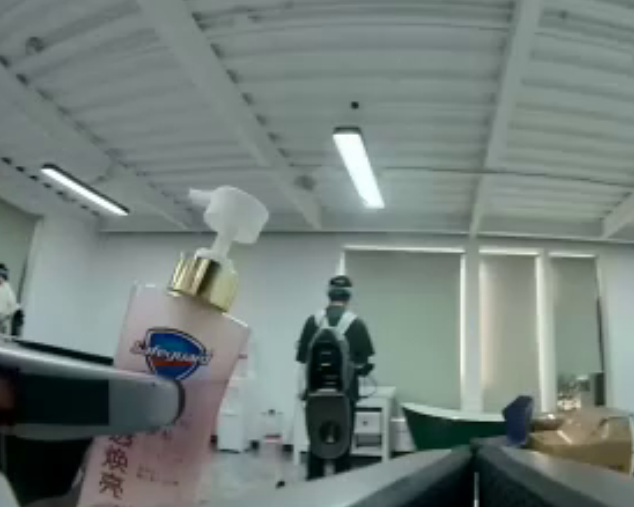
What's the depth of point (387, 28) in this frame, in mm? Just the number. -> 1944
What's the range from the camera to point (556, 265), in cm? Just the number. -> 392.1
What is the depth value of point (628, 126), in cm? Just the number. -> 195.3
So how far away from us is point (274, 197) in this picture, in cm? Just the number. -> 462.6
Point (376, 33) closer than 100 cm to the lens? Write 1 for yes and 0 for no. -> 0
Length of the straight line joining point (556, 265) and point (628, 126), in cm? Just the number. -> 246.2
